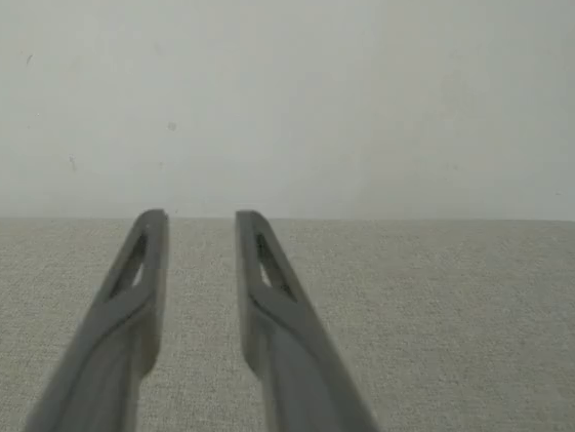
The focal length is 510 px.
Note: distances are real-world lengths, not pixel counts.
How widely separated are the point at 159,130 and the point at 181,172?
56 millimetres

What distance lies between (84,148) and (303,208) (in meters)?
0.27

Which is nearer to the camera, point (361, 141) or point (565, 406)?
point (565, 406)

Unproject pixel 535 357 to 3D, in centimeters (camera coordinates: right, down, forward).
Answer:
(13.5, 7.7, 30.2)

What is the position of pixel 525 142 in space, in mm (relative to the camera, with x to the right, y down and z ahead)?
(246, -78, 569)

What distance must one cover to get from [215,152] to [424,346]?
1.118 ft

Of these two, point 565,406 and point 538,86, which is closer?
point 565,406

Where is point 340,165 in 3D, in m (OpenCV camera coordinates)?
(0.058, -0.057, 0.576)

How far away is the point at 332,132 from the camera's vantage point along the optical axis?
55.9cm

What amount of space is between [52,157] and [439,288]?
0.45 metres

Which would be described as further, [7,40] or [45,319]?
[7,40]

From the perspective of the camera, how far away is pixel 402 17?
507 mm

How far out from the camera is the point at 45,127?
1.792ft

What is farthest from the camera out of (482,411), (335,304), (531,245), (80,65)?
(80,65)

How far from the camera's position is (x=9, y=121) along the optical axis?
54.1cm

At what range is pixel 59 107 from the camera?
1.756ft

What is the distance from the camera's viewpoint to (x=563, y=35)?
52.0cm

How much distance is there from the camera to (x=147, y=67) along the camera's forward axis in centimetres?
51.9

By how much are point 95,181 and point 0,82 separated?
0.15m

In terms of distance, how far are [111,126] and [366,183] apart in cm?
29.5

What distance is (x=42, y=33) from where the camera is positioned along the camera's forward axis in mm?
498

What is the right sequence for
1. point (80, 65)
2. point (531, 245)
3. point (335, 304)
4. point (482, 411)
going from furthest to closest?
point (80, 65), point (531, 245), point (335, 304), point (482, 411)

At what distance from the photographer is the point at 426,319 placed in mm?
323
